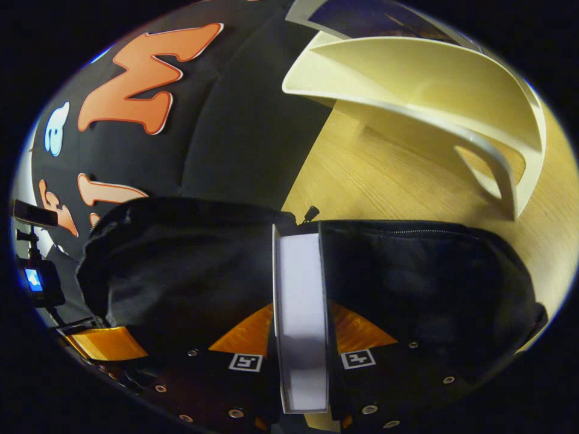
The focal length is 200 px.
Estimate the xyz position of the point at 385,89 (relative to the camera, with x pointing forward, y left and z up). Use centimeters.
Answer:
(18.8, -13.0, 20.2)

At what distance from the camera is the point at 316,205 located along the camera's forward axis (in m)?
0.432

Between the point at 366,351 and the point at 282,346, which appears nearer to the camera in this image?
the point at 366,351

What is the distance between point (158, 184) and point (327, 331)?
50.3 cm

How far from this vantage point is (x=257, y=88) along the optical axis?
1.118 feet

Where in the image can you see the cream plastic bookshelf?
(449,90)

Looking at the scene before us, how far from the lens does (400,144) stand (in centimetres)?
23.7

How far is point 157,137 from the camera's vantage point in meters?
0.327

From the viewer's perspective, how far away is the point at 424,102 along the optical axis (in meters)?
0.176

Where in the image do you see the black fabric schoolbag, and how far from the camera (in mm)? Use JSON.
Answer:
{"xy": [419, 271], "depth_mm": 153}

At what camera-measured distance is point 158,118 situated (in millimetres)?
295

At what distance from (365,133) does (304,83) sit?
0.187m

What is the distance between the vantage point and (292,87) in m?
0.172

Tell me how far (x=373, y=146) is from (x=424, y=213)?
0.545 feet

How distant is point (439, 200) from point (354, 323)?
0.183 m

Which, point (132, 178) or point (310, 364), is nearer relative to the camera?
point (310, 364)

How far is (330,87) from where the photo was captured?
183 mm

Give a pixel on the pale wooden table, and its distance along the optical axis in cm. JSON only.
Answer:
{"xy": [365, 175], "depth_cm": 30.4}

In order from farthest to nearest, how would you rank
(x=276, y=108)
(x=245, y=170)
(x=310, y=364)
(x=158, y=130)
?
(x=245, y=170) → (x=276, y=108) → (x=158, y=130) → (x=310, y=364)

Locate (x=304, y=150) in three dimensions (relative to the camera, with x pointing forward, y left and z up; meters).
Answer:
(0.504, -0.042, 0.208)
